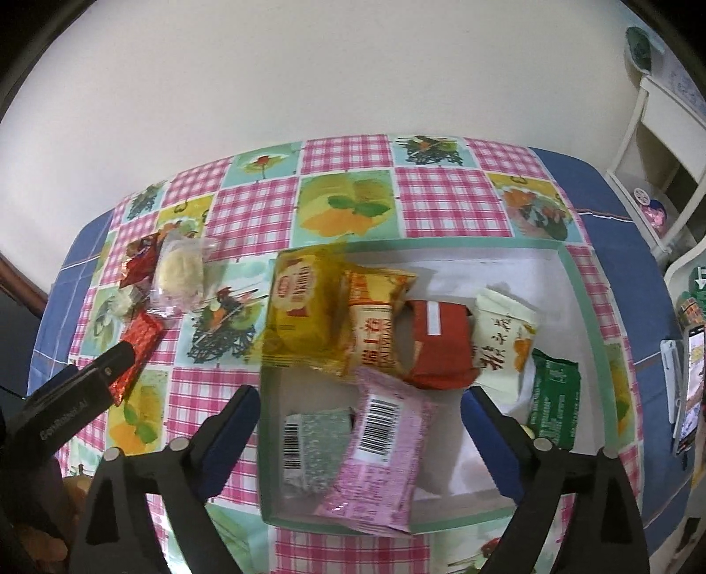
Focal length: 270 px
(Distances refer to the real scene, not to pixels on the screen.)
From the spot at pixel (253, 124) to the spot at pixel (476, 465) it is 50 cm.
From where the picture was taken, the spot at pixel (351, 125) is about 34 cm away.
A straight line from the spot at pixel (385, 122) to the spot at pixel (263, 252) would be 27 cm long.
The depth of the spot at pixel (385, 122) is 33 cm.
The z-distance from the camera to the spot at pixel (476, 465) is 17 cm.
